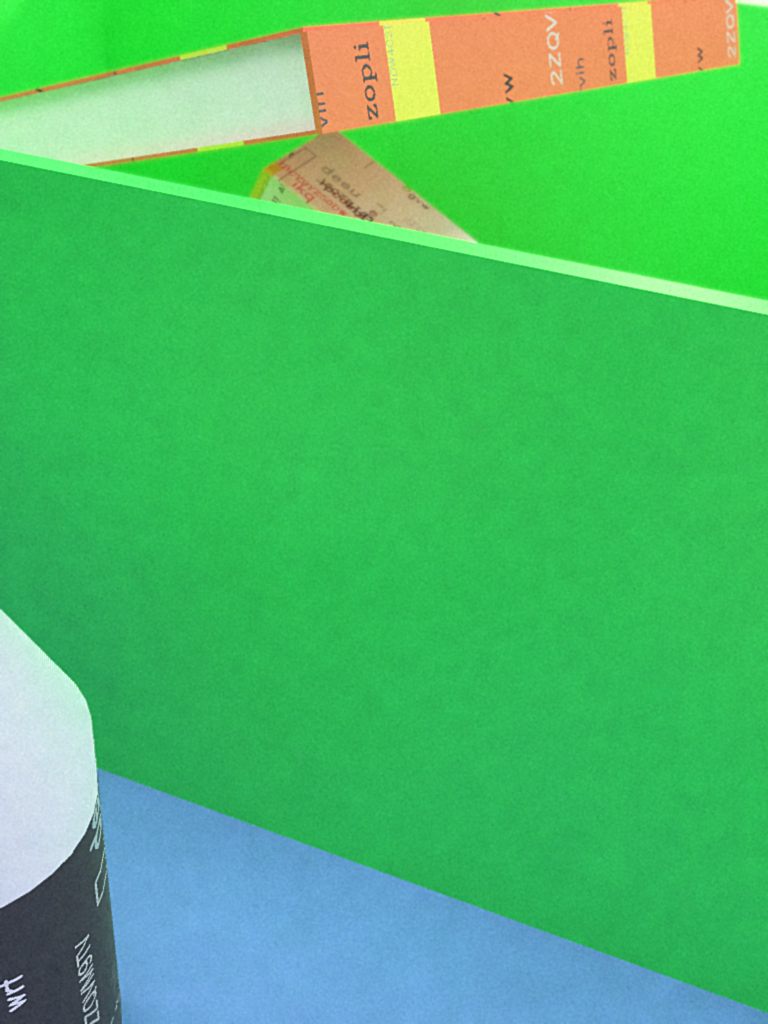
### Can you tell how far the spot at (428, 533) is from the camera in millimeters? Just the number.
249

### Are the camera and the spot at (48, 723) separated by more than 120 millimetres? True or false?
true

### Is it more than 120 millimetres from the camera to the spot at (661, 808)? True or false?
true

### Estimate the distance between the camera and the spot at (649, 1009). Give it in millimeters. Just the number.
281

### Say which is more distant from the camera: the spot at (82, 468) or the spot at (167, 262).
spot at (82, 468)

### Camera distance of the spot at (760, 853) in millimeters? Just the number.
258

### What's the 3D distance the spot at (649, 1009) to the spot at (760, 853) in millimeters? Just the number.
52

